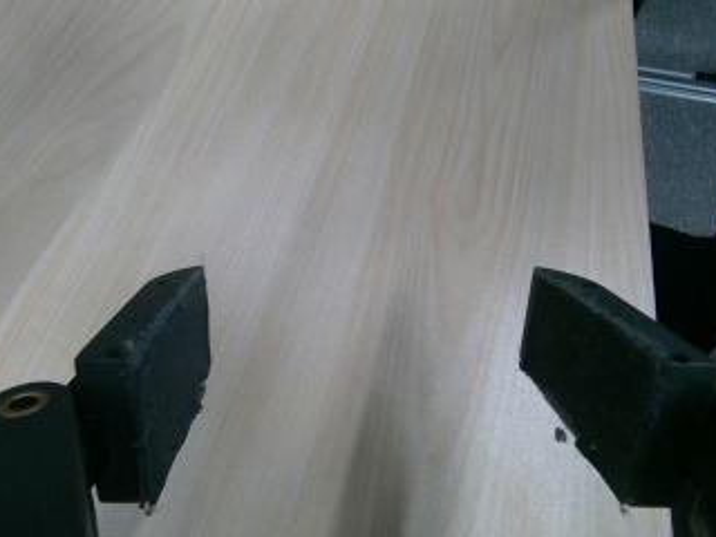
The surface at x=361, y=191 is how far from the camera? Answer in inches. Around 8.1 inches
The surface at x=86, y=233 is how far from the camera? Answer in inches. Around 7.4 inches
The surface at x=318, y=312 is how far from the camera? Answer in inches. Around 7.0 inches
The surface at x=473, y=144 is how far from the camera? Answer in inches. Around 8.7 inches
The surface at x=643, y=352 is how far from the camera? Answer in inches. Around 2.9 inches
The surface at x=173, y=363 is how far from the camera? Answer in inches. Around 3.1 inches
